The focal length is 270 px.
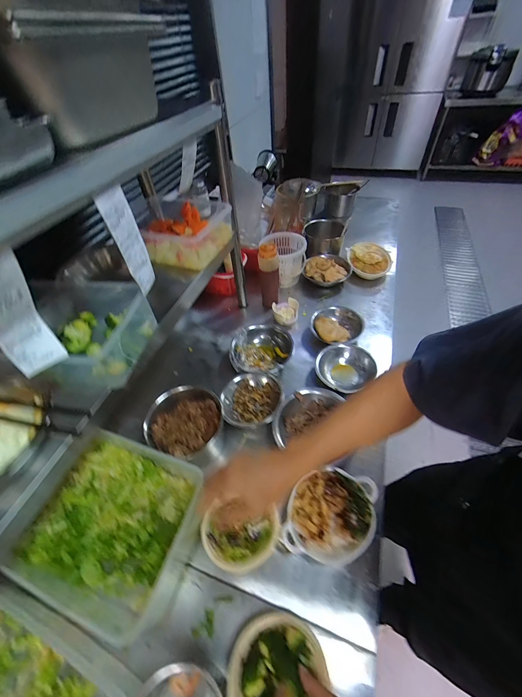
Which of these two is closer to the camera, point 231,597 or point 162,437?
point 231,597

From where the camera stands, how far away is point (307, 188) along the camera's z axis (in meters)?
1.31

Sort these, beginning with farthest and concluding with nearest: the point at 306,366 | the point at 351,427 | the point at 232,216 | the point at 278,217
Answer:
the point at 278,217, the point at 306,366, the point at 232,216, the point at 351,427

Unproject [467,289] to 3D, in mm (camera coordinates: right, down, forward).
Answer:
(1683, -477, 2204)

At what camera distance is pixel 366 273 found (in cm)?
104.1

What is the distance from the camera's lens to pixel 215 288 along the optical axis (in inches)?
40.79

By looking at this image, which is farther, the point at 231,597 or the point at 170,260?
the point at 170,260

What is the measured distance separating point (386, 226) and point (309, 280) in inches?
26.52

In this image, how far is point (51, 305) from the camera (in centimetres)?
48.7

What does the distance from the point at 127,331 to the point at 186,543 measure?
0.44m

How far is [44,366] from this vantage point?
37.3cm

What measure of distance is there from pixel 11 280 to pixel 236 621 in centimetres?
62.4

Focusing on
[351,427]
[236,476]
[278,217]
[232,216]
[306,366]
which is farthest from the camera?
[278,217]

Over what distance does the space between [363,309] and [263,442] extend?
56.7 cm

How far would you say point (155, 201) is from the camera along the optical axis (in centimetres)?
80.6

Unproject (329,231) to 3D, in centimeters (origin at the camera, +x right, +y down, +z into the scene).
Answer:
(29.3, -49.8, 114.9)

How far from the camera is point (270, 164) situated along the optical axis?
1.39 m

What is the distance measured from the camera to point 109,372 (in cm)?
45.4

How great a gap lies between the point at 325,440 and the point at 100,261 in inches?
24.77

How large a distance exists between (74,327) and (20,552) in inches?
16.63

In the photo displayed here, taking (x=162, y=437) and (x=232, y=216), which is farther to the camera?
(x=232, y=216)

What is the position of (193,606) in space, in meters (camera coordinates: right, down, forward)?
(-0.121, 0.465, 0.488)

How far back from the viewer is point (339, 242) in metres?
1.16
